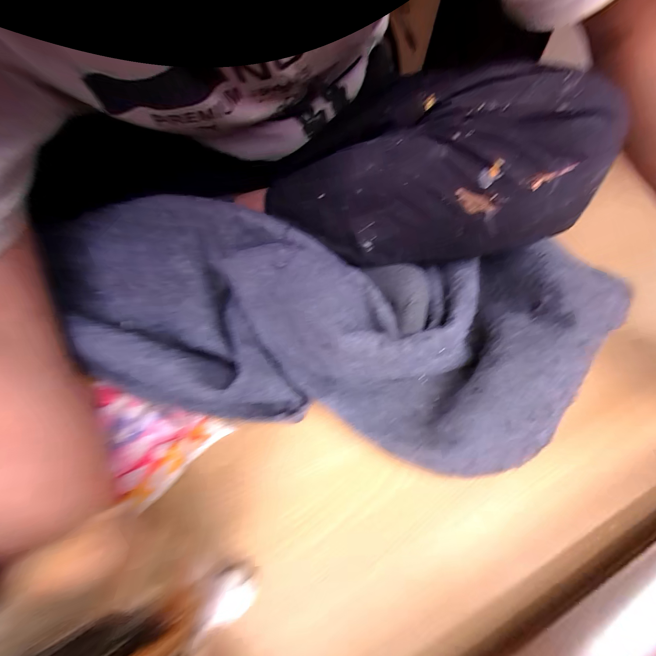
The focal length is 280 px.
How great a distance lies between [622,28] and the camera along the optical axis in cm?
23.3

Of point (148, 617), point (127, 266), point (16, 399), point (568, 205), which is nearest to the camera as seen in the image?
point (148, 617)

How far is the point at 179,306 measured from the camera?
27.0cm

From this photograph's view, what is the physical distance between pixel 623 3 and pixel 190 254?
17.05 inches

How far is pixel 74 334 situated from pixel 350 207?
27.5 centimetres

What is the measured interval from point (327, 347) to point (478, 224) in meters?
0.165

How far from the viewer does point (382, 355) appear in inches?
9.46

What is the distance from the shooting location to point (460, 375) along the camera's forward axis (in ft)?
1.000

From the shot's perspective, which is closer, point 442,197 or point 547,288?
point 442,197

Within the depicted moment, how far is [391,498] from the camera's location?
252 millimetres

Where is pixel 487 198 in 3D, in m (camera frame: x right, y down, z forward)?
(0.127, -0.104, 0.220)

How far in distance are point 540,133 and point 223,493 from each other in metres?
0.381

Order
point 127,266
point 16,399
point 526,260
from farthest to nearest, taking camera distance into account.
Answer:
point 526,260 > point 127,266 > point 16,399

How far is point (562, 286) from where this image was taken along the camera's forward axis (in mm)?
262

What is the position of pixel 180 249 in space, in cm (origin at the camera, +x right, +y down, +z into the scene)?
(-15.0, -8.0, 28.0)

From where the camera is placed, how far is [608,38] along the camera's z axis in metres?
0.246

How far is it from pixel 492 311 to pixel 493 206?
0.140 metres

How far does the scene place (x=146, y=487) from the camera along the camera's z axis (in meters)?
0.244

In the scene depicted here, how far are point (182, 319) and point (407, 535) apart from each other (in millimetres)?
285

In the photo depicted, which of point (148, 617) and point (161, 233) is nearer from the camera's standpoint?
point (148, 617)

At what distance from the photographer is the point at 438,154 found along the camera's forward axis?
0.228m

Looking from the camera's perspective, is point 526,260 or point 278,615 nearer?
point 278,615

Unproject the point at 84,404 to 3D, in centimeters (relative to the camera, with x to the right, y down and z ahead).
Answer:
(-20.8, 6.5, 23.4)
